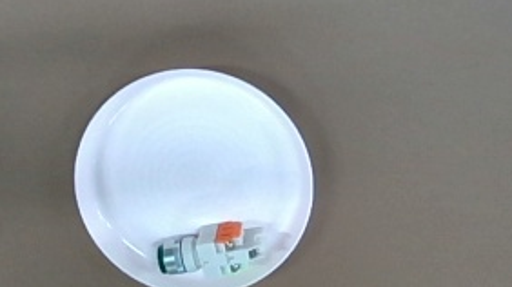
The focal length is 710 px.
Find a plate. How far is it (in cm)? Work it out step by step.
Position in the image: (187, 149)
Endpoints: (75, 182), (313, 182)
Size in pixels = 313 - 75 = 238 px
Real size ~ 18.4 cm
Distance from the camera = focal length * real size / size in pixels = 710 * 18.4 / 238 = 54.9 cm
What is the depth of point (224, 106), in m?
0.532
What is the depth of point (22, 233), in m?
0.581
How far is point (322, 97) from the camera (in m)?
0.533
